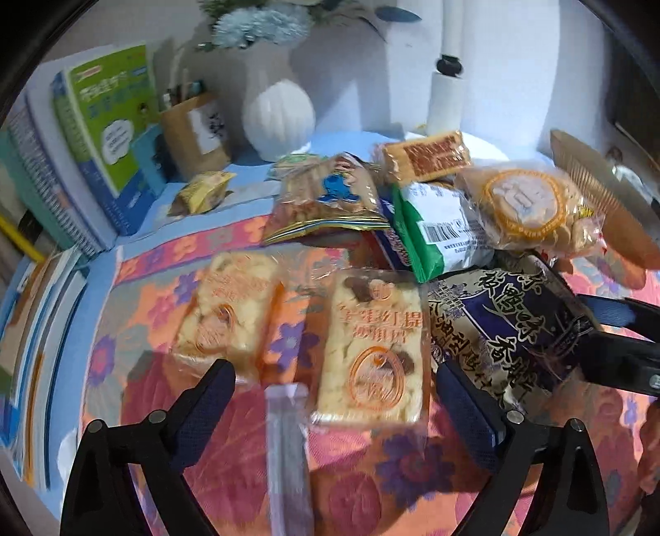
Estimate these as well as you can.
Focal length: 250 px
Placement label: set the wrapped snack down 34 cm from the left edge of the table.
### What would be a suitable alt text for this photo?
Black robot grippers reach over packaged snacks on a colourful table, with books and a vase of flowers nearby.

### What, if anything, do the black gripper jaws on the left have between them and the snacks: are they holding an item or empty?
They look empty

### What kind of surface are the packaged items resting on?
A table with a floral cloth

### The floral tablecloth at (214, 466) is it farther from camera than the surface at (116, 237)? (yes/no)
No.

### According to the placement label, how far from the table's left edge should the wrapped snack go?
It should go 34 cm from the left edge of the table.

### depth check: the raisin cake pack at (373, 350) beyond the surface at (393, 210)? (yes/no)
No.

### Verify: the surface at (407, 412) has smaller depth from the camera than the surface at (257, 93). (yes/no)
Yes.

